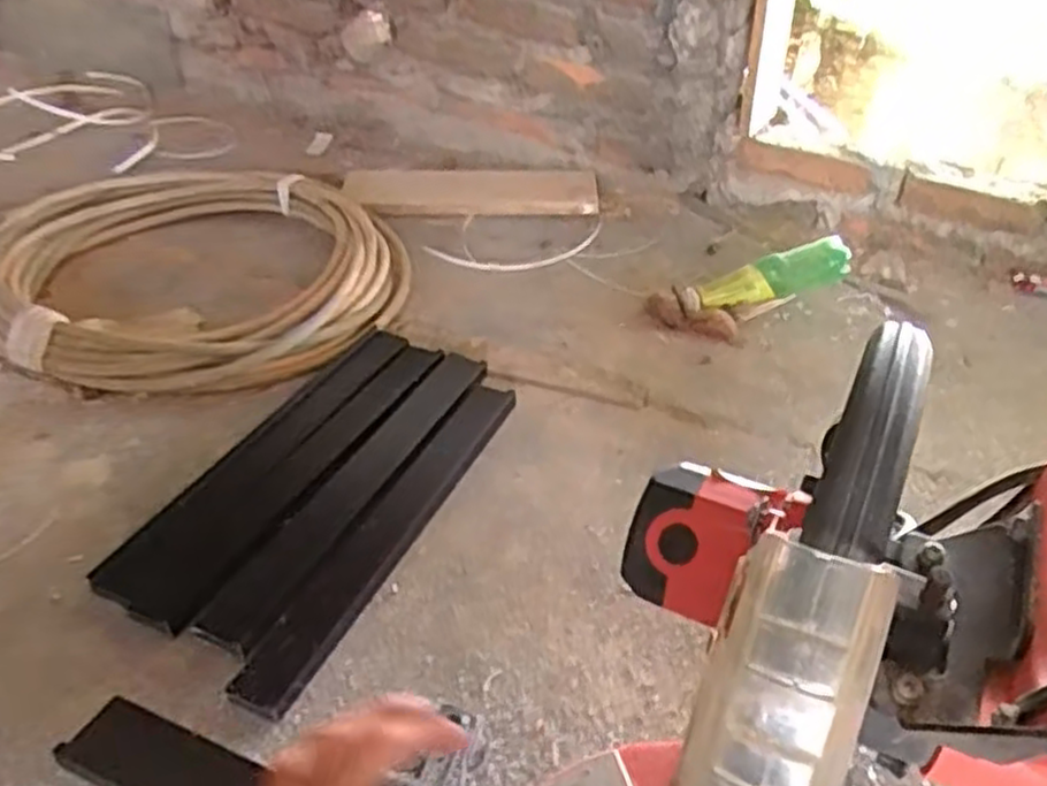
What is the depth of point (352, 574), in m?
0.771
